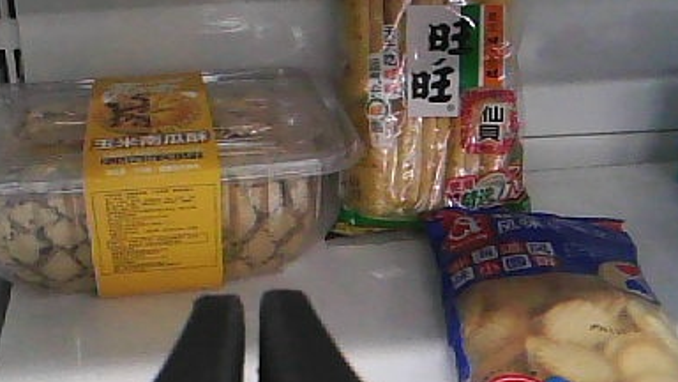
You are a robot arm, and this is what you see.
Question: Point to a blue snack bag, then give the depth in cm.
Answer: (x=571, y=338), 41.2 centimeters

